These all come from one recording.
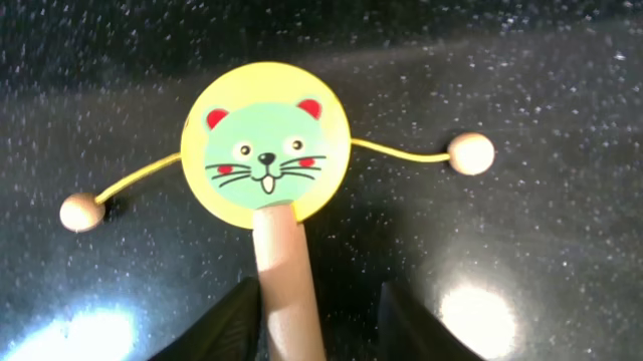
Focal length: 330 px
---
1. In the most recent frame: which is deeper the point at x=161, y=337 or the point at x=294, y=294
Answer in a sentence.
Of the point at x=161, y=337 and the point at x=294, y=294, the more remote from the camera is the point at x=161, y=337.
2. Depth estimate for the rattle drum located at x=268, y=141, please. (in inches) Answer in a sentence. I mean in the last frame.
Seen from the camera, the rattle drum located at x=268, y=141 lies at a depth of 4.0 inches.
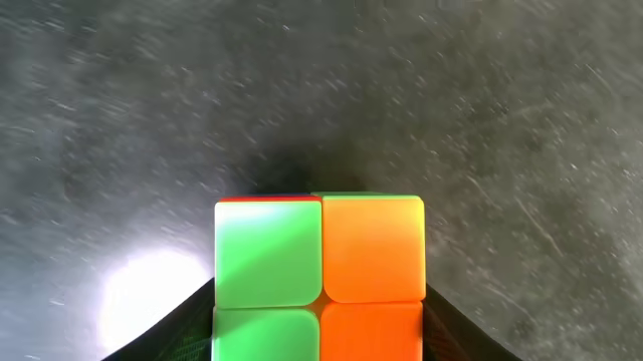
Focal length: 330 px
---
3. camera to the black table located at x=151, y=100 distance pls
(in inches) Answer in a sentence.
The z-distance from the camera to the black table located at x=151, y=100 is 4.5 inches.
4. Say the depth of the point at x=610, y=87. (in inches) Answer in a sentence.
The range from the camera to the point at x=610, y=87 is 5.2 inches.
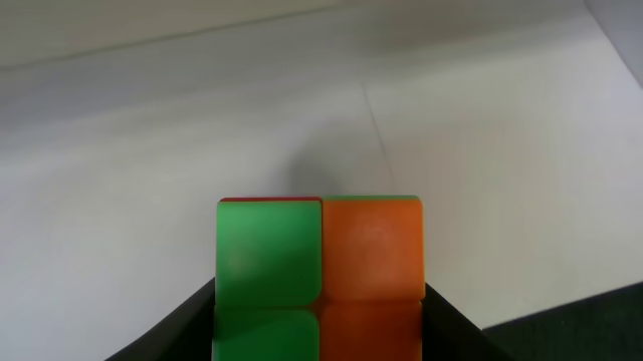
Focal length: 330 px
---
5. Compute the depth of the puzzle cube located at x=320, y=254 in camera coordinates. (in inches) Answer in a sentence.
In camera coordinates, the puzzle cube located at x=320, y=254 has a depth of 3.2 inches.
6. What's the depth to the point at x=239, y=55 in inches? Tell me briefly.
The point at x=239, y=55 sits 9.4 inches from the camera.
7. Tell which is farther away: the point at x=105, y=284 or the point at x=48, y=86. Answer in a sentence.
Between the point at x=105, y=284 and the point at x=48, y=86, the greater distance from the camera belongs to the point at x=48, y=86.
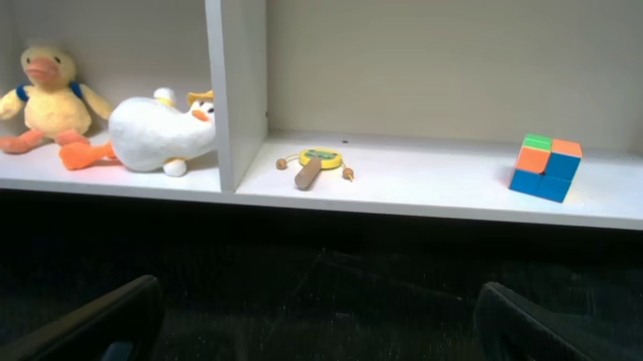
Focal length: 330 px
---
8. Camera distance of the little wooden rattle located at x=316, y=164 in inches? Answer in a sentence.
The little wooden rattle located at x=316, y=164 is at a depth of 15.6 inches.
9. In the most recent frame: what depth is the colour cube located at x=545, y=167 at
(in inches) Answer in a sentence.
Relative to the camera, the colour cube located at x=545, y=167 sits at a depth of 14.1 inches.
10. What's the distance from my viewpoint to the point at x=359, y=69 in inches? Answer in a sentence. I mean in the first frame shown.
The point at x=359, y=69 lies at roughly 4.3 inches from the camera.
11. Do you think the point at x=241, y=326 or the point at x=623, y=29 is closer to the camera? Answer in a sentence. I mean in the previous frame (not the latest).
Comparing how far the point at x=241, y=326 and the point at x=623, y=29 are from the camera, the nearer is the point at x=241, y=326.
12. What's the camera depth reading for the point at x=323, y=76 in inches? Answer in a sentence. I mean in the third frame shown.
The camera sees the point at x=323, y=76 at a depth of 9.3 inches.
